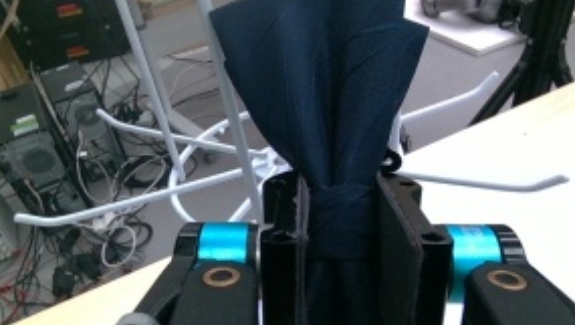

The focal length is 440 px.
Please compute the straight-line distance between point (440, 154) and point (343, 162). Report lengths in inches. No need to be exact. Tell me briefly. Around 18 inches, point to point.
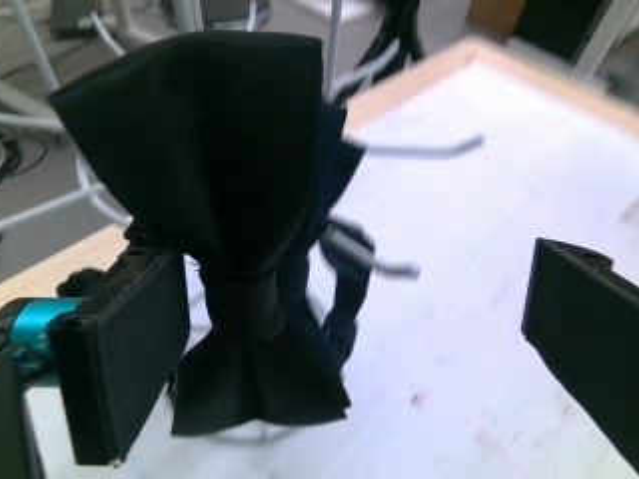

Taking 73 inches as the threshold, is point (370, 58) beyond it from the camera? no
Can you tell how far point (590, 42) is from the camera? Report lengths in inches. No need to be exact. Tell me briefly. Depth: 72 inches.
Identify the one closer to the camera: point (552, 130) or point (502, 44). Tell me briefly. Point (552, 130), by the look of it.
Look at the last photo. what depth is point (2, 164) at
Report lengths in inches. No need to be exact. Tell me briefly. Maybe 52 inches.
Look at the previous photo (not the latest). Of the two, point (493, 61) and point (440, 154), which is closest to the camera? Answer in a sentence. Point (440, 154) is nearer.
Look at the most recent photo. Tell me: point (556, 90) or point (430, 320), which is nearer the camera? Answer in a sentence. It's point (430, 320).
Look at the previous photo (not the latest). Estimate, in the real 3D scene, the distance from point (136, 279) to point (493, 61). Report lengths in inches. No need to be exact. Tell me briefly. Straight line: 81 inches.
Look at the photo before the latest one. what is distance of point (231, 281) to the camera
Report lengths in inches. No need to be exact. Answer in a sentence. I'd say 3 inches.
